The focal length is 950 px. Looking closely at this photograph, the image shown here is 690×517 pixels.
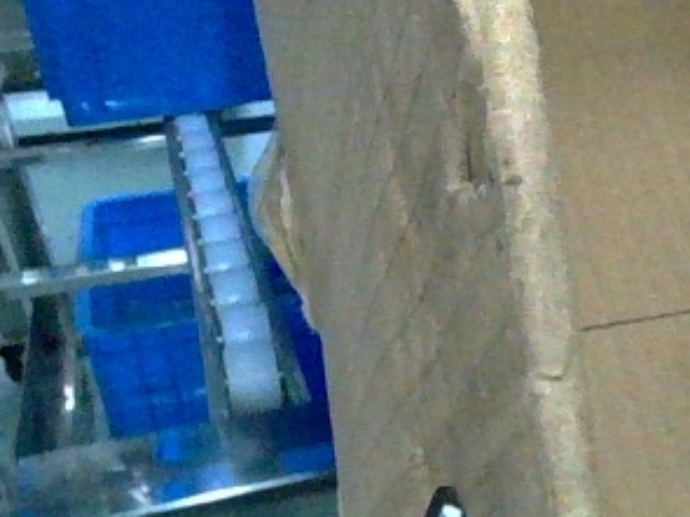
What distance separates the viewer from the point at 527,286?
7.2 cm

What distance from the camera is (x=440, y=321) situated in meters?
0.097

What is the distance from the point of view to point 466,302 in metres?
0.087

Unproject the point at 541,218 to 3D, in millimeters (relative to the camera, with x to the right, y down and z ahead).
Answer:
(15, -3, 72)

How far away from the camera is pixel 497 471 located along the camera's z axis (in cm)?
8.0

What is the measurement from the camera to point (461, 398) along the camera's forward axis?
90mm

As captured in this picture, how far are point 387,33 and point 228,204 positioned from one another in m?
0.609

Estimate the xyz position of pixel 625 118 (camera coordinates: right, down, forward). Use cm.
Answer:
(9.2, -4.6, 30.7)

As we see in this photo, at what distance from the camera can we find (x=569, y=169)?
29.1 centimetres

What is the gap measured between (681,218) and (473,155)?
0.232 meters

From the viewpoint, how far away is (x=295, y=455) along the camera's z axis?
44.0 centimetres

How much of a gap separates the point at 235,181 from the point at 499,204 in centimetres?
69.3

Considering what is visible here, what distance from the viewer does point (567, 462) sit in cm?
6.9

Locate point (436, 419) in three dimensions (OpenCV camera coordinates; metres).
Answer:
(0.010, 0.018, 0.102)

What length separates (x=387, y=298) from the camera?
0.118 m

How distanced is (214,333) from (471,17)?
17.85 inches
